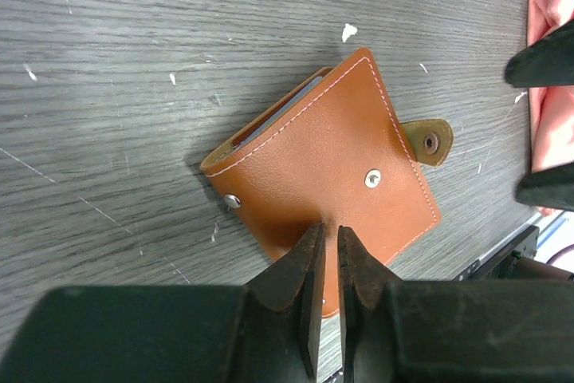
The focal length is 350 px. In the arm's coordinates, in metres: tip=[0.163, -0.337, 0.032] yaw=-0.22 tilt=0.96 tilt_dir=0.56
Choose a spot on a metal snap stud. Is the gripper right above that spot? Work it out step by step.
Metal snap stud: pixel (432, 141)
Where the gripper would land: (300, 224)
Error right in the image ≈ 0.045 m
Error up in the image ≈ 0.039 m
Image right, in the arm's axes = (cos(yaw), sin(yaw)) = (cos(-0.22), sin(-0.22)) = (0.976, -0.218)
Image up, in the arm's axes = (-sin(yaw), cos(yaw)) = (0.218, 0.976)
Move = error right * image right + error up * image up = 0.045 * (0.976, -0.218) + 0.039 * (0.218, 0.976) = (0.052, 0.028) m
Target = tip + move = (0.163, -0.337) + (0.052, 0.028) = (0.215, -0.309) m
Distance to move = sqrt(0.052^2 + 0.028^2) = 0.059 m
Lined up (within 0.02 m)? 0.059 >= 0.02, so no
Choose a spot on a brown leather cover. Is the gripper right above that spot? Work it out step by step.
Brown leather cover: pixel (293, 173)
Where the gripper would land: (300, 224)
Error right in the image ≈ -0.017 m
Error up in the image ≈ 0.029 m
Image right, in the arm's axes = (cos(yaw), sin(yaw)) = (cos(-0.22), sin(-0.22)) = (0.976, -0.218)
Image up, in the arm's axes = (-sin(yaw), cos(yaw)) = (0.218, 0.976)
Move = error right * image right + error up * image up = -0.017 * (0.976, -0.218) + 0.029 * (0.218, 0.976) = (-0.010, 0.032) m
Target = tip + move = (0.163, -0.337) + (-0.010, 0.032) = (0.153, -0.305) m
Distance to move = sqrt((-0.010)^2 + 0.032^2) = 0.034 m
Lined up (within 0.02 m)? 0.034 >= 0.02, so no
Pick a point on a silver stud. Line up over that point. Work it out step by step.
Silver stud: pixel (232, 201)
Where the gripper would land: (300, 224)
Error right in the image ≈ -0.040 m
Error up in the image ≈ 0.022 m
Image right, in the arm's axes = (cos(yaw), sin(yaw)) = (cos(-0.22), sin(-0.22)) = (0.976, -0.218)
Image up, in the arm's axes = (-sin(yaw), cos(yaw)) = (0.218, 0.976)
Move = error right * image right + error up * image up = -0.040 * (0.976, -0.218) + 0.022 * (0.218, 0.976) = (-0.034, 0.030) m
Target = tip + move = (0.163, -0.337) + (-0.034, 0.030) = (0.129, -0.307) m
Distance to move = sqrt((-0.034)^2 + 0.030^2) = 0.045 m
Already lined up (within 0.02 m)? 0.045 >= 0.02, so no
